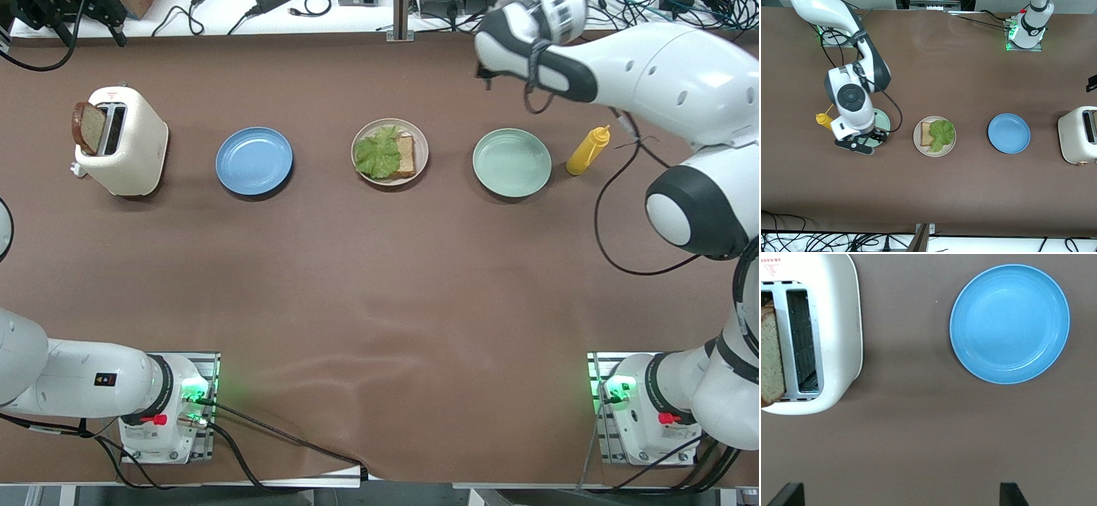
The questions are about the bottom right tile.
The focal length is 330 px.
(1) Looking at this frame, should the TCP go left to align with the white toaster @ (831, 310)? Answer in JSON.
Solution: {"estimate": true}
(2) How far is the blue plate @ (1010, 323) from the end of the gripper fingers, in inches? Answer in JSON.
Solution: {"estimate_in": 18}
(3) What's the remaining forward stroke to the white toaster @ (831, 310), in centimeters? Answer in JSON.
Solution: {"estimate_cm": 25}
